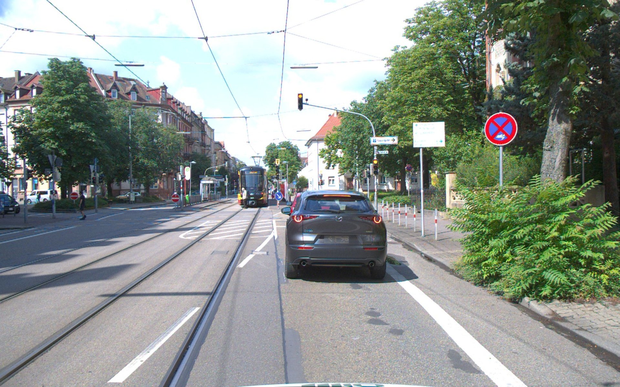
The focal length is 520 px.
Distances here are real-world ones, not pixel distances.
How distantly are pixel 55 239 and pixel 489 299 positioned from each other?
630 inches

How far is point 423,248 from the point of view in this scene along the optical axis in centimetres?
1442

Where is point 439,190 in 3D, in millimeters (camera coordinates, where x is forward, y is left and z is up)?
(25592, -6125, 0)

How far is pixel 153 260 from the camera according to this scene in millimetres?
11551

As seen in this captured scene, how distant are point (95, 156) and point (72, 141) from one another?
2.69 metres

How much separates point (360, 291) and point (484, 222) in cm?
256

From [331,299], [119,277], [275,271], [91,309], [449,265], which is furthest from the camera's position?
[449,265]

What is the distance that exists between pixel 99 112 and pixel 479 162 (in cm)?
3968

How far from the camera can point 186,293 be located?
7.79 meters

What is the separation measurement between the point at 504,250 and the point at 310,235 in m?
3.30

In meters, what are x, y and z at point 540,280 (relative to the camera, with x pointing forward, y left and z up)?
(7.56, -3.27, -1.24)

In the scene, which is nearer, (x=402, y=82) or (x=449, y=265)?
(x=449, y=265)

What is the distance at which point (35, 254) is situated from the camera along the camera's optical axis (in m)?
13.7

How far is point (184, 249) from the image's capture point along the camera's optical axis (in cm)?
1371

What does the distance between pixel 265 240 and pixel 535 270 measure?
9763 mm

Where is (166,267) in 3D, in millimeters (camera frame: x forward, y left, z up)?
(10472, 2979, -1473)

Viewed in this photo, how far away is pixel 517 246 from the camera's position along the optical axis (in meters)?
8.03

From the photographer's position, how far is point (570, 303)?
7.04m

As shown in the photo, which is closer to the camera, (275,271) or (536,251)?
(536,251)

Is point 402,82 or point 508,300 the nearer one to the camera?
point 508,300

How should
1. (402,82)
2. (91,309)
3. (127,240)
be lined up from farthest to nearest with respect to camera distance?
1. (402,82)
2. (127,240)
3. (91,309)

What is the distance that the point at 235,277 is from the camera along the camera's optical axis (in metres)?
9.22

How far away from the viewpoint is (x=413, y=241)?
15.6 meters
